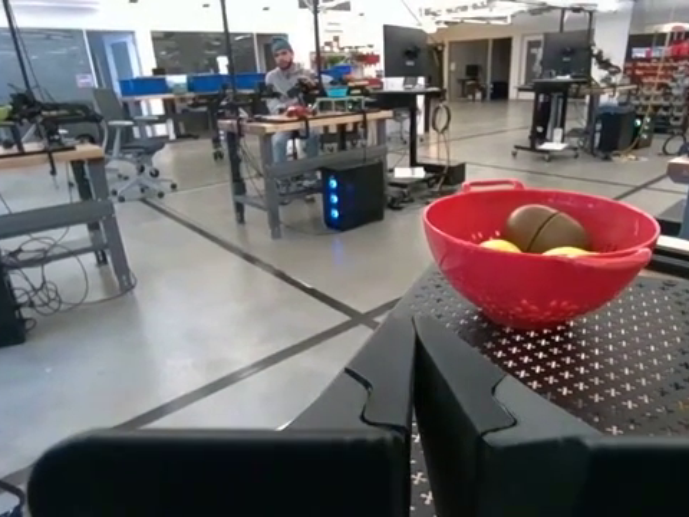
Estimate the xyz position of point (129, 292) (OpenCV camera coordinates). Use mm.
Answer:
(-1268, 201, 2814)

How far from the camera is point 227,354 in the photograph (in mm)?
2129

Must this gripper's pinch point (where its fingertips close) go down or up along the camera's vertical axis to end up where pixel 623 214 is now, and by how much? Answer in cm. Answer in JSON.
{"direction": "up", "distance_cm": 5.1}

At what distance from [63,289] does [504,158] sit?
176.50 inches

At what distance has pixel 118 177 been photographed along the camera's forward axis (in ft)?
16.563

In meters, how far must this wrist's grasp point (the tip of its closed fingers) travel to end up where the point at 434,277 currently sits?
0.284

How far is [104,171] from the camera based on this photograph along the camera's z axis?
2.724 metres

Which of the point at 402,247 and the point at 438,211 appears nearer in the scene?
the point at 438,211

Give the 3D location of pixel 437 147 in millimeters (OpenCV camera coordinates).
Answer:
(1116, -1334, 5543)

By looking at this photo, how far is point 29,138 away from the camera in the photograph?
2.647 metres

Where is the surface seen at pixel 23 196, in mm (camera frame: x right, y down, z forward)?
(-2606, -507, 3895)

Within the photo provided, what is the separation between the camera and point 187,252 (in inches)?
133.42

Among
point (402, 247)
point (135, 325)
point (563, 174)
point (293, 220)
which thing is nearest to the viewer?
point (135, 325)

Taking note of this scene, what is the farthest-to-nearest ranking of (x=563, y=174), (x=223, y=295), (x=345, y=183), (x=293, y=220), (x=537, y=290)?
(x=563, y=174)
(x=293, y=220)
(x=345, y=183)
(x=223, y=295)
(x=537, y=290)

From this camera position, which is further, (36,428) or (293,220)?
(293,220)

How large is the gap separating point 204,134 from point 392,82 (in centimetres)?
312.6

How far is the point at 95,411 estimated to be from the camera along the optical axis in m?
1.803

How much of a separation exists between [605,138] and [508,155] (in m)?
1.131

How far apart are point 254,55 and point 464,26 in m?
2.692

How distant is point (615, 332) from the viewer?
0.970 feet

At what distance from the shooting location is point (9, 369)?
6.922 ft

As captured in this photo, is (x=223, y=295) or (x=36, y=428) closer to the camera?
(x=36, y=428)

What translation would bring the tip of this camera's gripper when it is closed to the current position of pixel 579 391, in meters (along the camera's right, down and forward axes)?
(0.112, 0.052, 0.136)

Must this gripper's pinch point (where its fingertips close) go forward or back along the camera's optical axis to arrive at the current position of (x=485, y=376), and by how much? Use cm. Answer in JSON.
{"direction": "back", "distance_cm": 3.7}

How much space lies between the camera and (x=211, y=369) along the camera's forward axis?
6.608 ft

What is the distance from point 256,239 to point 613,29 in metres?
5.078

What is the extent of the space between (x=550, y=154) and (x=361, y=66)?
2.463 metres
